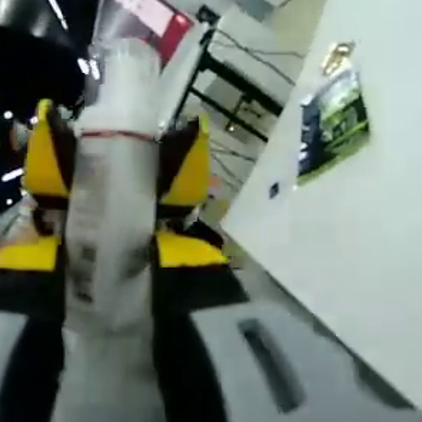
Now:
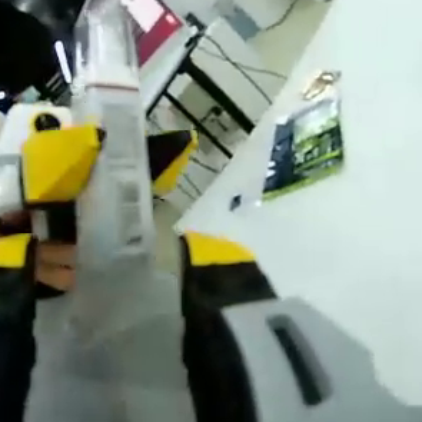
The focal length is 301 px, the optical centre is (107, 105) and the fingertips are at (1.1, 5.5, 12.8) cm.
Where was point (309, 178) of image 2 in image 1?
[340, 154]
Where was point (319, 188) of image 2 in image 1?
[350, 164]
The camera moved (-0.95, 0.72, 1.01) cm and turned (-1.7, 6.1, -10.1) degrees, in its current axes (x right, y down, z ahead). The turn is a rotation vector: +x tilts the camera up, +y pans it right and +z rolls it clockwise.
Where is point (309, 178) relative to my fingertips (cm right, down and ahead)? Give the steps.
Same point in image 1: (340, 154)
Lens distortion: too large to triangulate
Estimated depth: about 26.5 cm
Right of the camera: about 21.9 cm
Down from the camera: about 7.9 cm
From the fingertips = (right, down, depth) - fingertips = (21.9, 7.9, 26.5) - (1.1, 5.5, 12.8) = (20.8, 2.4, 13.7) cm
Would closing now pinch that exact spot? no
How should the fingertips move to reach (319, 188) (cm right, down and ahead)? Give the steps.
Same point in image 1: (350, 164)
Lens distortion: too large to triangulate
Estimated depth: about 24.2 cm
Right of the camera: about 21.6 cm
Down from the camera: about 8.5 cm
From the fingertips = (right, down, depth) - fingertips = (21.6, 8.5, 24.2) - (1.1, 5.5, 12.8) = (20.5, 3.0, 11.4) cm
Would closing now pinch that exact spot? no
